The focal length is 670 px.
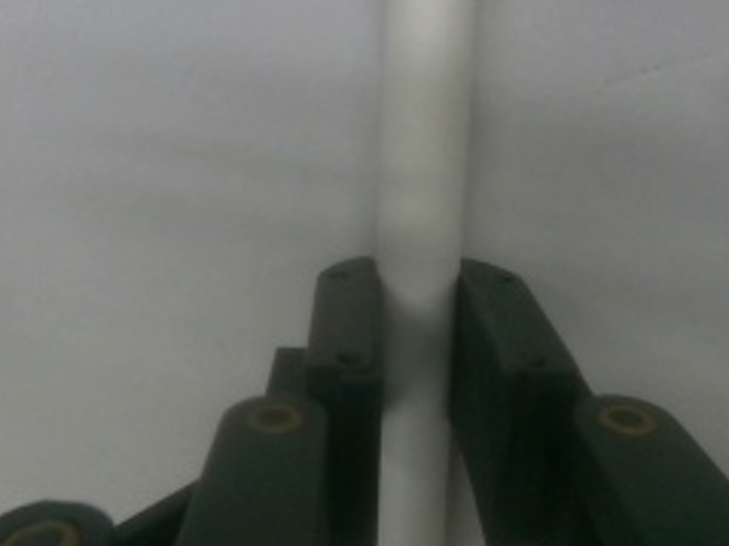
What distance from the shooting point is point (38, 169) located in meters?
0.117

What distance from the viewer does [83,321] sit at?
0.123m

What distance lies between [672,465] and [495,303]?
2.7 centimetres

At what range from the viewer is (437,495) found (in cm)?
9.6

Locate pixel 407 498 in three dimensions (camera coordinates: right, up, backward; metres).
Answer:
(0.006, -0.032, -0.095)

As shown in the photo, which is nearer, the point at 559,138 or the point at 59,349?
the point at 559,138

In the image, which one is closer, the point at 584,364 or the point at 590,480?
the point at 590,480

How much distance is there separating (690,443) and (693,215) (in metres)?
0.049

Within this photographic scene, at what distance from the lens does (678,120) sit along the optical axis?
98mm

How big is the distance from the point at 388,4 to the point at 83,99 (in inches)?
2.32

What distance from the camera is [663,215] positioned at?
0.102 m

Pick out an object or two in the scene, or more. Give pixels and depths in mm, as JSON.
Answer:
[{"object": "white pen", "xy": [428, 83], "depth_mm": 80}]

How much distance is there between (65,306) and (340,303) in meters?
0.066

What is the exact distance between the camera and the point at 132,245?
118 mm

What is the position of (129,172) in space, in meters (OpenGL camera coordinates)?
(-0.041, 0.017, -0.114)

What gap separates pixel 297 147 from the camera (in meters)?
0.109

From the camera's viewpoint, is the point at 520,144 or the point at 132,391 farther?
the point at 132,391

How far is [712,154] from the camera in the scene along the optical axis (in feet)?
0.324
